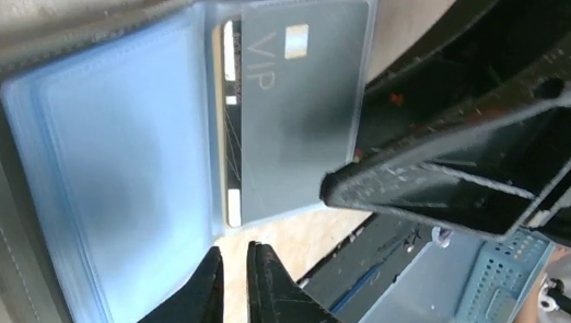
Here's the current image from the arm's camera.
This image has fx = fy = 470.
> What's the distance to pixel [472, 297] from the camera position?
approximately 85.4 centimetres
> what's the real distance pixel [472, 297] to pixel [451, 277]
approximately 18.2 centimetres
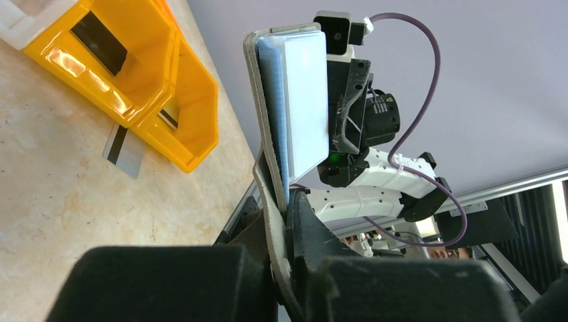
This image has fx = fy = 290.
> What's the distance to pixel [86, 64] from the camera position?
approximately 29.9 centimetres
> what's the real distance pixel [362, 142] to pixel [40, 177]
approximately 36.9 centimetres
